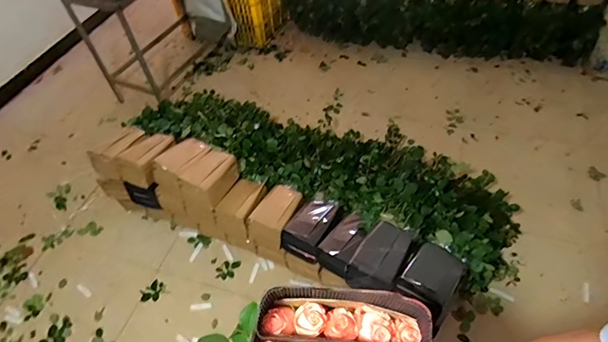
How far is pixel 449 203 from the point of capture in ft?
4.71

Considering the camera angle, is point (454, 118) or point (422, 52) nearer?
point (454, 118)

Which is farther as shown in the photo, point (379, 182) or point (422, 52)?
point (422, 52)

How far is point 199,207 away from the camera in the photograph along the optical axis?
160.7 centimetres

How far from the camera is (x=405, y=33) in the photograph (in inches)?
102.25

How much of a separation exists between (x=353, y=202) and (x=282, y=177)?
1.087 feet

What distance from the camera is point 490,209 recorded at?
4.947 ft

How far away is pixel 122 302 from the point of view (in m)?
1.61

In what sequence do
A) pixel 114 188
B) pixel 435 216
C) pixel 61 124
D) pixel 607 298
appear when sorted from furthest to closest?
1. pixel 61 124
2. pixel 114 188
3. pixel 607 298
4. pixel 435 216

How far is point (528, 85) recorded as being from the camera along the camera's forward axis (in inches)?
92.22

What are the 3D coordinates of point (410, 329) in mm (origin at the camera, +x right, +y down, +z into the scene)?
(99, 148, 364)

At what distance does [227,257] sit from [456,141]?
1.31 metres

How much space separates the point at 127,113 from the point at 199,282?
50.82 inches

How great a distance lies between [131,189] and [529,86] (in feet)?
7.45

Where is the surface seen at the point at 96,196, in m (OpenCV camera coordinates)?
(-1.056, 0.130, 1.994)

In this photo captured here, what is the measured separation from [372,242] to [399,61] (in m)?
1.67

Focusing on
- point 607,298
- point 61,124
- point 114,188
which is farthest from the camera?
point 61,124

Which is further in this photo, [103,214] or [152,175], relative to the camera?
[103,214]

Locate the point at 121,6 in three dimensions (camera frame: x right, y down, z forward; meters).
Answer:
(-0.928, -0.836, 1.992)

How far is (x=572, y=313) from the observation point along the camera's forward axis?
4.873 ft

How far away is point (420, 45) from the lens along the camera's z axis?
8.609 ft

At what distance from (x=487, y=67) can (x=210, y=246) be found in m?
1.97

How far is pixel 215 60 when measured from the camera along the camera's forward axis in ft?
8.87
